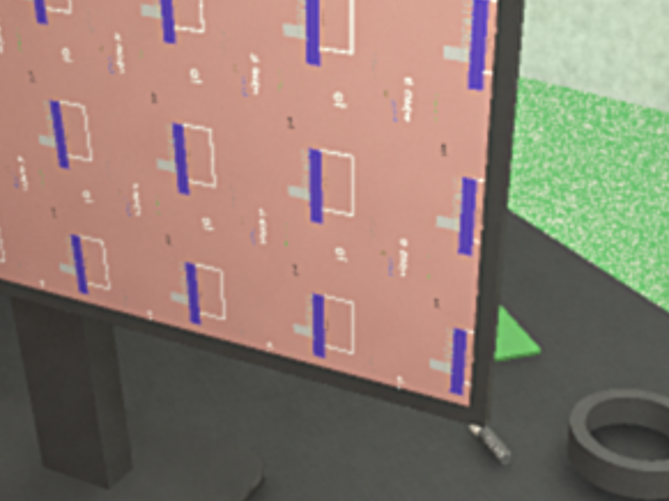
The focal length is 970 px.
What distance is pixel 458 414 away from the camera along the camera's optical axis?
0.47 m

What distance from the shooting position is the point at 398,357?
47.3 cm

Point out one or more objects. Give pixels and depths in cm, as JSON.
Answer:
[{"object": "monitor", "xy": [118, 88], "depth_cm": 48.8}]

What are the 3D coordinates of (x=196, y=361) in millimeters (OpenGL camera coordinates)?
(-112, -92, -800)

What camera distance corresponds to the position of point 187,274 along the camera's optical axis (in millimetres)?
517

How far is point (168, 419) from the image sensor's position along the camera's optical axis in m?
0.73

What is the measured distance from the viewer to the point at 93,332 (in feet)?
1.96

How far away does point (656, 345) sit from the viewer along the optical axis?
2.666 feet

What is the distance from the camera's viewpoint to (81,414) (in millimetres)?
623

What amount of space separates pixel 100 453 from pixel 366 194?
29.4 cm

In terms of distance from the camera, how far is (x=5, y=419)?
71.5 centimetres

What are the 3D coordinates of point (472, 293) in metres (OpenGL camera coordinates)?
(0.063, -0.020, -0.438)
